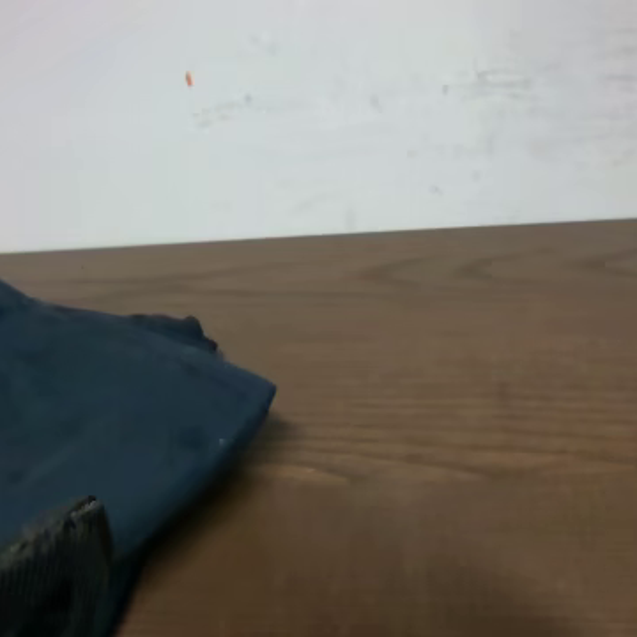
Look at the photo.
### How far to go forward till I'm level with the dark blue garment at (34, 406), in cm? Number only.
16.8

### lateral offset of the dark blue garment at (34, 406) from the gripper fingers, in cm? Number only. Count left as positive.
17.6

